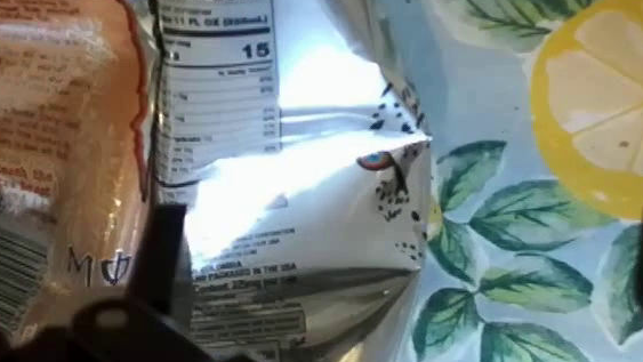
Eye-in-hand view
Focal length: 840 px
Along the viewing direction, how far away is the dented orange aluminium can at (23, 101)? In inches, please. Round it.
Approx. 9 in.
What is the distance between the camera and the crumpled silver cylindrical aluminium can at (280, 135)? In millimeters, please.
Approx. 219 mm.
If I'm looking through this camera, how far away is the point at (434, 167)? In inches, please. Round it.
Approx. 11 in.
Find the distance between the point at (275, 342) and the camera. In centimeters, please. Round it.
Approx. 24 cm.
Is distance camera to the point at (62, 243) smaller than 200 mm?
Nope.
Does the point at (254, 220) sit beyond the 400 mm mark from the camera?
Nope.
